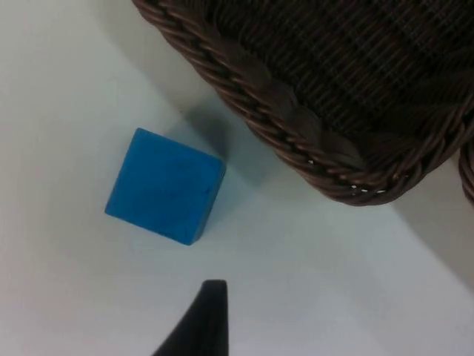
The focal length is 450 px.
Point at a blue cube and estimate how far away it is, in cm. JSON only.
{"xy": [165, 185], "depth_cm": 23.8}
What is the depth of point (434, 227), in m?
0.28
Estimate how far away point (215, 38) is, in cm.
22.6
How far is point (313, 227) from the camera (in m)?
0.28
